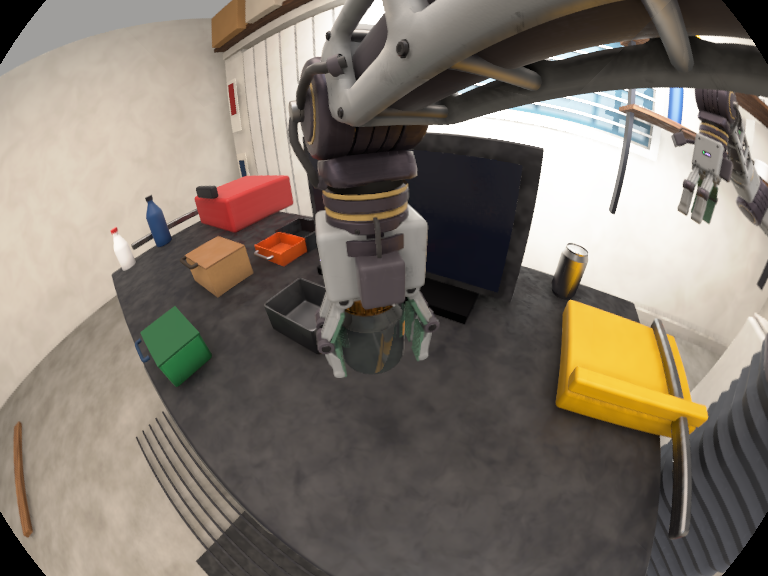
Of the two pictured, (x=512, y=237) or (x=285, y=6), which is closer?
(x=512, y=237)

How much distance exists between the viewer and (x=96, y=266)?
1866 mm

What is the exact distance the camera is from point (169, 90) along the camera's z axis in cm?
191.7

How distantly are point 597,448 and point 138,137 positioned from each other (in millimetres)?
4165

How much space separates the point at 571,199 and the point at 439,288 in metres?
1.760

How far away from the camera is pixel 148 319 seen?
502 mm

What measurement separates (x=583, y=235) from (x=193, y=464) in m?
2.945

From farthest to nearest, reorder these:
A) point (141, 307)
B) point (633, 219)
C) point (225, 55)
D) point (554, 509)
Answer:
point (225, 55) → point (633, 219) → point (141, 307) → point (554, 509)

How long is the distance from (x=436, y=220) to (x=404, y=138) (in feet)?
1.070

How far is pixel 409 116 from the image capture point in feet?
0.371

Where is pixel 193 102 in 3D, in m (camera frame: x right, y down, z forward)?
(-2.519, -2.453, 2.291)

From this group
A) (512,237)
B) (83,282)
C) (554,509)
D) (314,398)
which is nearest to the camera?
(554,509)

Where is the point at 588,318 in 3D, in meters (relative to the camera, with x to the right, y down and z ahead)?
(0.388, 0.058, 0.402)

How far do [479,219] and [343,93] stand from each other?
37.7 cm

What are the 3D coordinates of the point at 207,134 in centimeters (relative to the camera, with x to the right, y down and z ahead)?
(-242.8, -211.2, 269.5)

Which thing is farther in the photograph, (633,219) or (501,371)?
(633,219)

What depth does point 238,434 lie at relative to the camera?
30.5 cm

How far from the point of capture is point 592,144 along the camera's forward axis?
1262 millimetres

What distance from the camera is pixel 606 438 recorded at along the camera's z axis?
25.5 cm

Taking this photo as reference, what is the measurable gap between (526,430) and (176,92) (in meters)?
4.273

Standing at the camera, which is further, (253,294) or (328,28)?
(328,28)

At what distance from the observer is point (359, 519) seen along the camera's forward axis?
0.223 metres

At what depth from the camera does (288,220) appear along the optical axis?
94.3 cm
